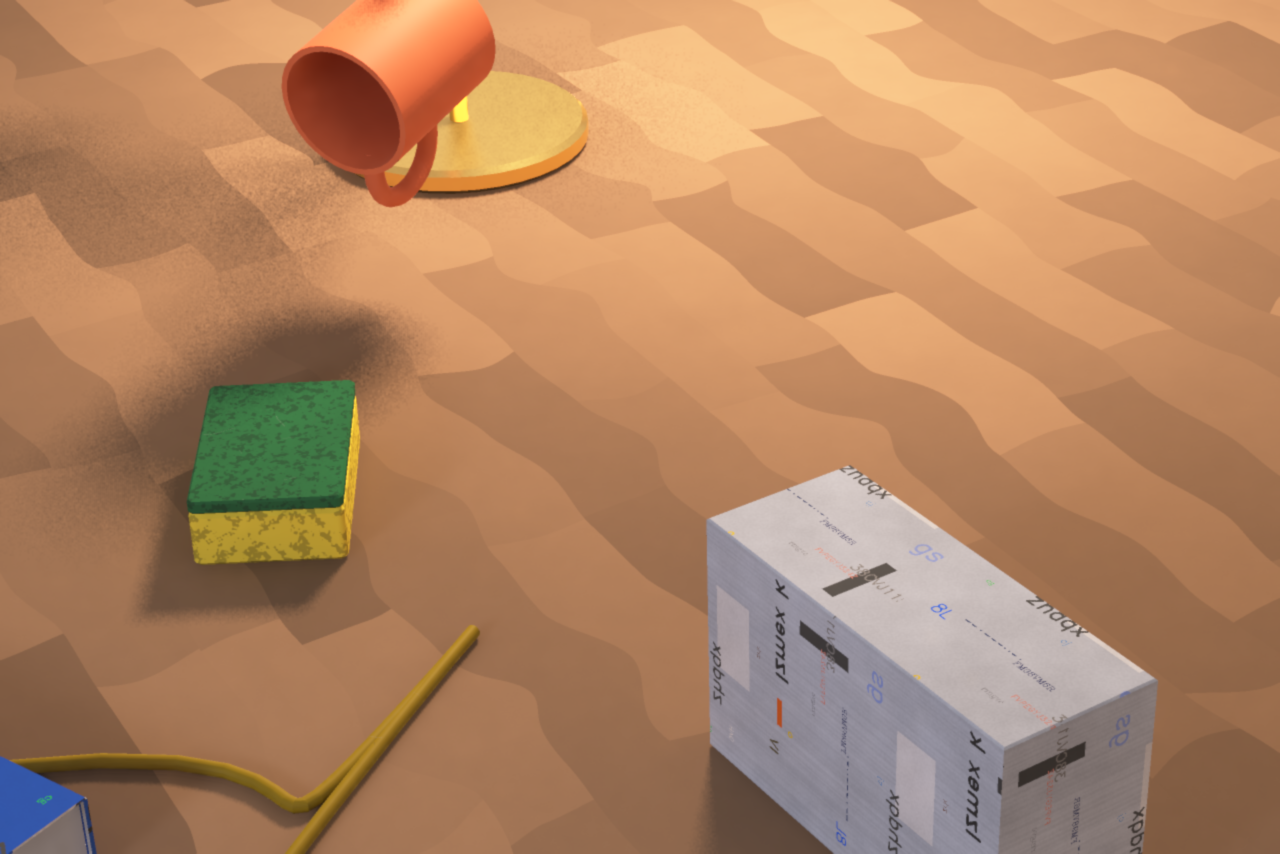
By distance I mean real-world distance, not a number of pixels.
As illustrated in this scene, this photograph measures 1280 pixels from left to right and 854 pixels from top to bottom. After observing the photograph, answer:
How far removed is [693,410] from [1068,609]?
0.738ft

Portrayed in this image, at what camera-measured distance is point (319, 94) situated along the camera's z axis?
1.245 meters

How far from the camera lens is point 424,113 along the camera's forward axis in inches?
47.66

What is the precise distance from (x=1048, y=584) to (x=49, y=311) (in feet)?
1.757

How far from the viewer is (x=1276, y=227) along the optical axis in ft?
4.402

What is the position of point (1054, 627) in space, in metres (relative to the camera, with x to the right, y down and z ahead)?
(0.138, 0.067, 0.860)

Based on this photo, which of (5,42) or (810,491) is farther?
(5,42)

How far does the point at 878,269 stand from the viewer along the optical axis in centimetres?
131.3

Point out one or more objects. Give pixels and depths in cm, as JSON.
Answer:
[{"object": "mug", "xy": [410, 68], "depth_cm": 120.0}, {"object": "sponge", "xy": [275, 473], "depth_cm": 109.4}]

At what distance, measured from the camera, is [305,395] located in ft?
3.777

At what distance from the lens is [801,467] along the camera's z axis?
3.767 ft

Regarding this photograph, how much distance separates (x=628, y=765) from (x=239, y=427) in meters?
0.267

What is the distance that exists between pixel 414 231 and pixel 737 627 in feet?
1.622

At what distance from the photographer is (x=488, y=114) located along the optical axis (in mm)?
1461

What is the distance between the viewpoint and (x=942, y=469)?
1144 millimetres

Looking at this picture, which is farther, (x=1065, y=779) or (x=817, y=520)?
(x=817, y=520)

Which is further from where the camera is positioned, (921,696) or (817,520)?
(817,520)

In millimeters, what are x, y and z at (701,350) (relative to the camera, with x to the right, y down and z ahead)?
(30, -37, 1244)
